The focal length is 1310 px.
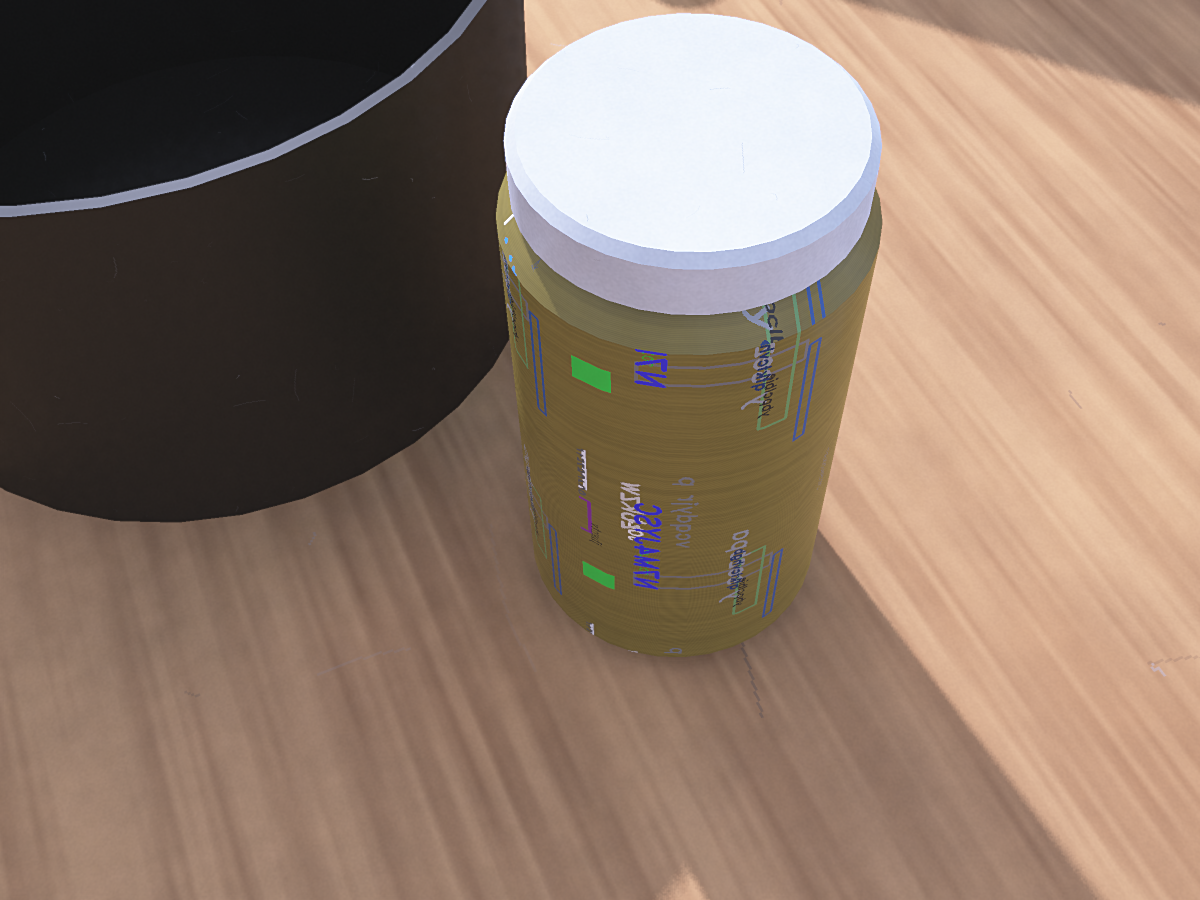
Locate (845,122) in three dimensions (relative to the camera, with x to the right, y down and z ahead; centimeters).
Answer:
(4.3, -5.7, 22.9)

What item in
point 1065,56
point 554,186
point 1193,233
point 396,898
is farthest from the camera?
point 1065,56

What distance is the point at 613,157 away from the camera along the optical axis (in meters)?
0.224

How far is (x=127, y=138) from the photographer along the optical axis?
433 mm

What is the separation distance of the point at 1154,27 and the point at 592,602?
1.029 ft

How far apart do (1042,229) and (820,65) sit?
195mm

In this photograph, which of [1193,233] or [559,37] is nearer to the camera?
[1193,233]

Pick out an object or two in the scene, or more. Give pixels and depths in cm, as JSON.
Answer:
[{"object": "jar", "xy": [684, 318], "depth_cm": 22.3}]

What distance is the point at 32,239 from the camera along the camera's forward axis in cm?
26.0

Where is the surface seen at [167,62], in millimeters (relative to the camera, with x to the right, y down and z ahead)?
(-150, -134, 453)

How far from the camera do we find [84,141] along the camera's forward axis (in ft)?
1.420

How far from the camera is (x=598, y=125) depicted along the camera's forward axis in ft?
0.752

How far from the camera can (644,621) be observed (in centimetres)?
30.4

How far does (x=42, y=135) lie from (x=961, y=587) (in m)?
0.327

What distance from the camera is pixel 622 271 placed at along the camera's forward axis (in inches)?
8.48

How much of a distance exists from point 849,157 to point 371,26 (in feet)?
0.856

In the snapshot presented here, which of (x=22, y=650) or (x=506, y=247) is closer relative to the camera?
(x=506, y=247)

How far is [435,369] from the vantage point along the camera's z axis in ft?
1.147
